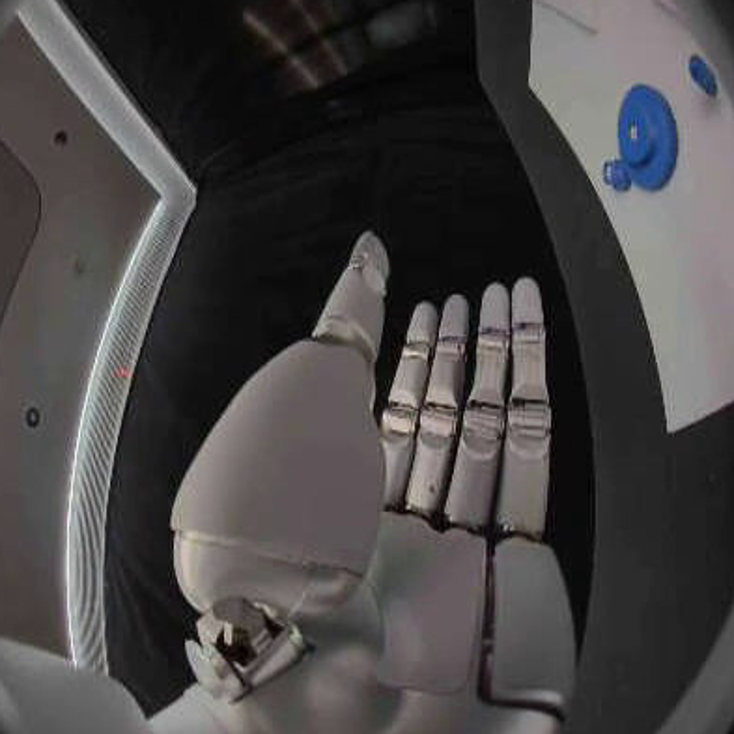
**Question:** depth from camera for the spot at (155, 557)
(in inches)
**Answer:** 28.0

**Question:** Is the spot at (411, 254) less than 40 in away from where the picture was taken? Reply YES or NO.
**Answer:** YES

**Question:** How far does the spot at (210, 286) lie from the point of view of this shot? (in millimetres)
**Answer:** 975

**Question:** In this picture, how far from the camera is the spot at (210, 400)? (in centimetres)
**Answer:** 80.8

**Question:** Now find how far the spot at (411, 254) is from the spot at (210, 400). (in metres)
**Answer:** 0.792

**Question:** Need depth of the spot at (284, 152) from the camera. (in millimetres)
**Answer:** 1087

